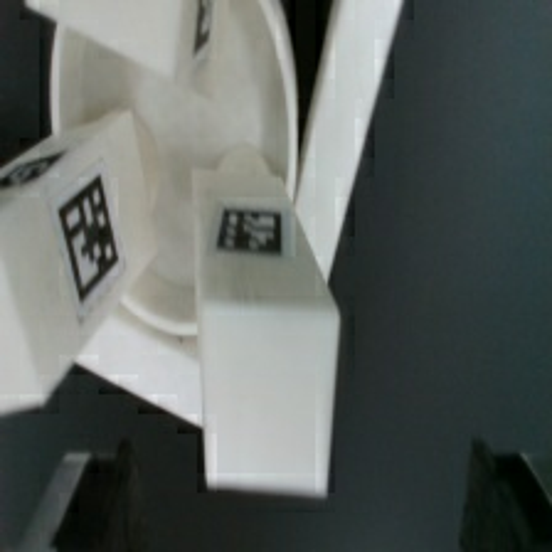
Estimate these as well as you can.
Question: How far is the surface at (x=316, y=383) from me, looking through this camera? Reply in plain English.
Answer: Approximately 0.107 metres.

Question: Find the distance between the surface at (x=417, y=499) and the camera. Reply in plain English.
Answer: 0.242 metres, roughly.

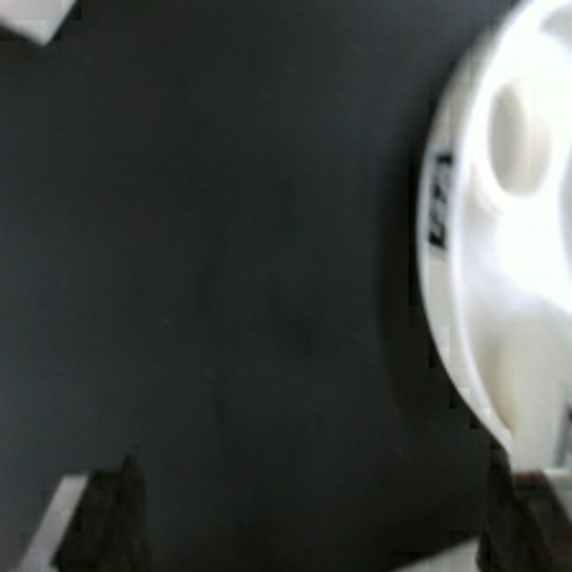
Question: How far is the surface at (x=254, y=228) from me, looking through this camera? Reply in plain English.
Answer: Approximately 0.172 metres.

Question: Find the distance between the surface at (x=266, y=42) and the camera. Reply in plain English.
Answer: 0.166 metres, roughly.

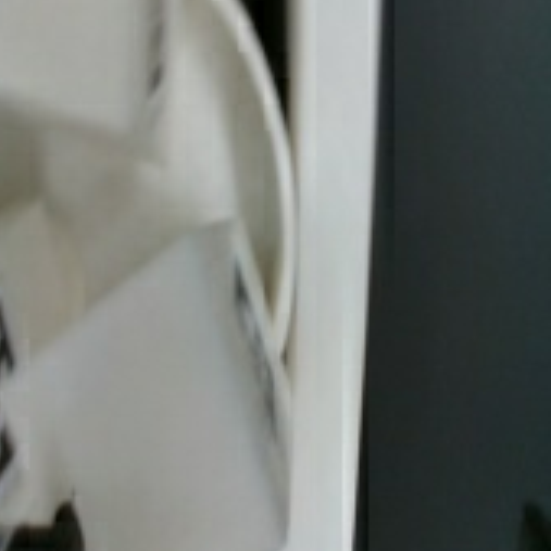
Question: How far is the surface at (x=158, y=366) from me, looking through this camera? Reply in plain English.
Answer: Approximately 0.080 metres.

Question: Find the distance between the surface at (x=216, y=425) and the camera. Reply in plain English.
Answer: 0.082 metres, roughly.

